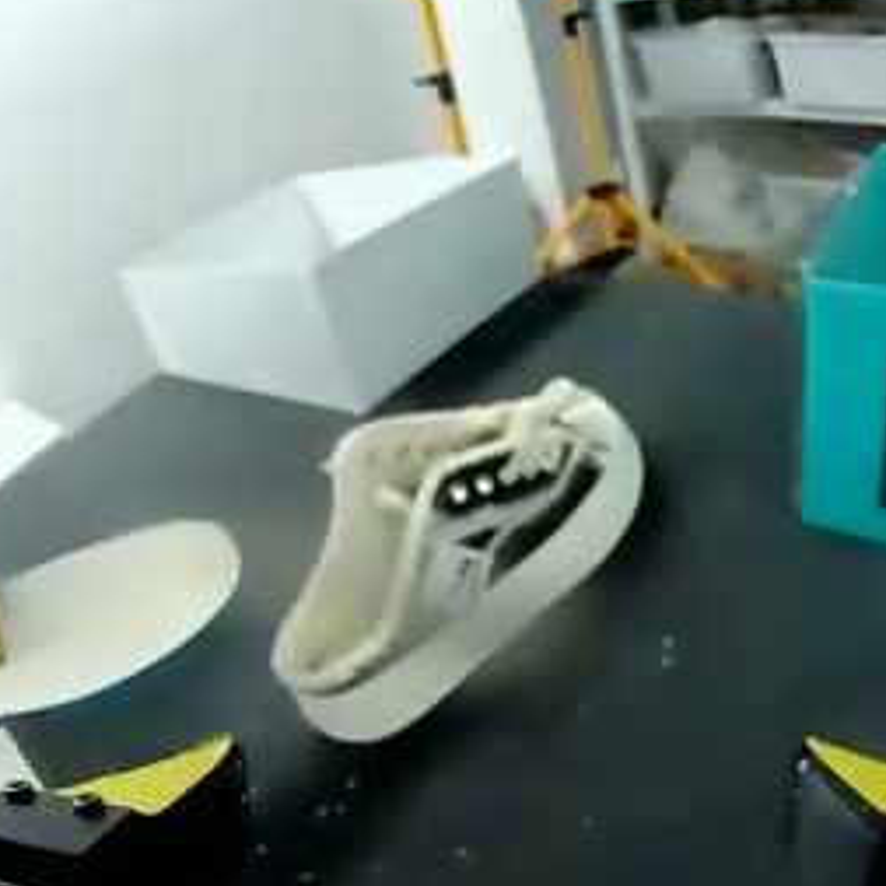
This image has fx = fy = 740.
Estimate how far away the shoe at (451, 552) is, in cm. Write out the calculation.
Actual span ~ 13.8 cm
Edge pixels: (352, 436), (518, 631)
Span in the image = sqrt((518 - 352)**2 + (631 - 436)**2) = 256 px
Depth = focal length * actual span / span in the image = 740 * 13.8 / 256 = 39.9 cm
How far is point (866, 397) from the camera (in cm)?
34.0
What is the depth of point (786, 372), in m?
0.541
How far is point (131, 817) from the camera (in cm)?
6.8
